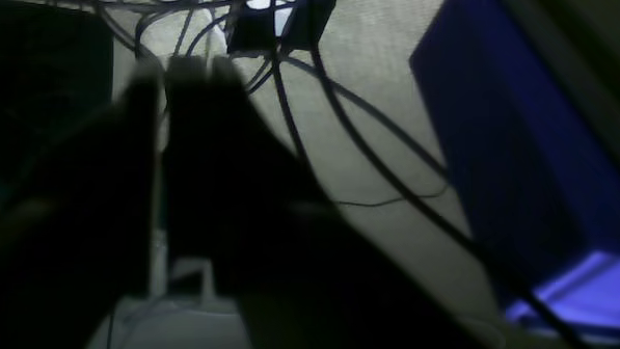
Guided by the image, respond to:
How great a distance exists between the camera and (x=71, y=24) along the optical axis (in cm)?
60.6

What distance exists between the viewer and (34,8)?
1.922 ft

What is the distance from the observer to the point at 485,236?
0.647 feet

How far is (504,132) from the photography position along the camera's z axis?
0.199 metres

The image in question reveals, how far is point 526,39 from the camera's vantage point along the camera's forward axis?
0.223m

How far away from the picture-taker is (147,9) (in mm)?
623

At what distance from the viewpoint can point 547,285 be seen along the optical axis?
0.561ft
